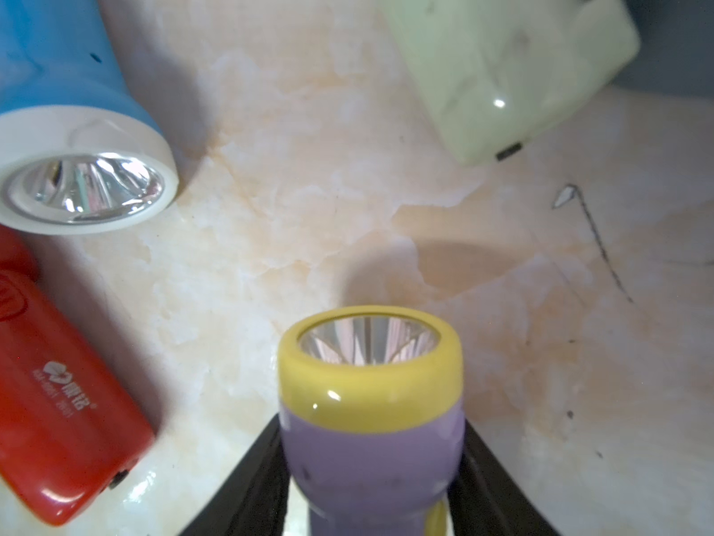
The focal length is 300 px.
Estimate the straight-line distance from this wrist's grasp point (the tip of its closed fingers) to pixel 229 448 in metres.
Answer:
0.06

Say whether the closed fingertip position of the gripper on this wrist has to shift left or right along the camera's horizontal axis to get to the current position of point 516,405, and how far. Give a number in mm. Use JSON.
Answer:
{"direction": "right", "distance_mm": 45}

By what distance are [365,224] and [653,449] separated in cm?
10.3

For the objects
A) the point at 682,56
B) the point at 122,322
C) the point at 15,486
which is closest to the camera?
the point at 682,56

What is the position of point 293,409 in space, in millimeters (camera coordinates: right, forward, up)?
(-14, 67, -29)

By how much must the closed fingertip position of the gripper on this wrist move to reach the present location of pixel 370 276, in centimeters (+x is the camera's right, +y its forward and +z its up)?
(0.1, 0.4, 4.6)

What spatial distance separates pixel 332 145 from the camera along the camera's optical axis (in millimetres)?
100

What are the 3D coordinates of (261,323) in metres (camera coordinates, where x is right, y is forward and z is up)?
(-0.035, 0.113, -0.019)

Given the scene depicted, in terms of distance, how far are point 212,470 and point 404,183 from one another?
0.13 m

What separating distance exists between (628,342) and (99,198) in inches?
6.65

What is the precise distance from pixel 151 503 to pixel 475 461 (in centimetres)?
14.4

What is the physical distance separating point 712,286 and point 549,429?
56 millimetres

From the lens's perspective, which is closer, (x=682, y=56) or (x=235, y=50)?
(x=682, y=56)

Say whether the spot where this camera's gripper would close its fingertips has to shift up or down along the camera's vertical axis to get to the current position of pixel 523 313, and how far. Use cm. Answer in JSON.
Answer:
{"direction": "up", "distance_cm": 3.5}

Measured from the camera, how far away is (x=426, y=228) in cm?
9.5

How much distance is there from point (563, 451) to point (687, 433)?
31mm

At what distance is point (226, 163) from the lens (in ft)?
0.37

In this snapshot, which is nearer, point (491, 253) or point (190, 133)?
point (491, 253)

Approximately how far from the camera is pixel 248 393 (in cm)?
11.8

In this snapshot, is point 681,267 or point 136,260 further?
point 136,260

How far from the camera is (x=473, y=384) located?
0.10 meters

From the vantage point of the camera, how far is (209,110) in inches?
4.40

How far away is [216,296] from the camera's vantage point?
0.12 meters

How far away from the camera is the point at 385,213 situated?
3.84 inches

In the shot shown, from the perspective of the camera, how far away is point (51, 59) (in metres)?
0.09

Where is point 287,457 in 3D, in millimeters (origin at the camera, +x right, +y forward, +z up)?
(-17, 74, -43)

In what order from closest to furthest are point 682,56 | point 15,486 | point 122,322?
point 682,56
point 15,486
point 122,322
